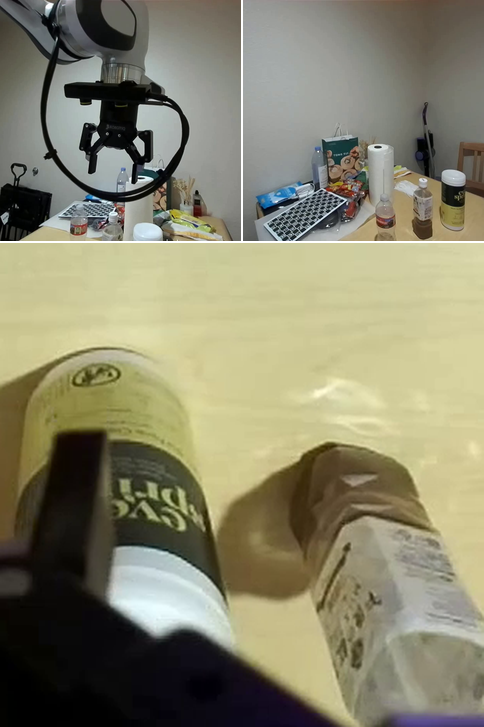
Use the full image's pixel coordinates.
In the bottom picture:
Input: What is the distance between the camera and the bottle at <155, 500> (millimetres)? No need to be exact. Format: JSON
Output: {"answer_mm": 452}
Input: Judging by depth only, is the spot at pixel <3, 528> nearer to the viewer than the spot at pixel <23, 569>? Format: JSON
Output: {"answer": false}
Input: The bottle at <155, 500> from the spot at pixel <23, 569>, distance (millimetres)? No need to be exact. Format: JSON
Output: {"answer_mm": 335}
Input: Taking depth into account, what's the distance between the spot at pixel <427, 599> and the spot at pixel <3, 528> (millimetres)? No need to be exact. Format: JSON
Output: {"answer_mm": 244}
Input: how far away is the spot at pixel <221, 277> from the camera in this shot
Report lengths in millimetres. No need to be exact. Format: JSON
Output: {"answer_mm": 564}
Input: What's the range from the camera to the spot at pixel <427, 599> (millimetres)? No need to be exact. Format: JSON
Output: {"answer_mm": 496}
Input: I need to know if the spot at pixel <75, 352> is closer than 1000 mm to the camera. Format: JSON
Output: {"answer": true}
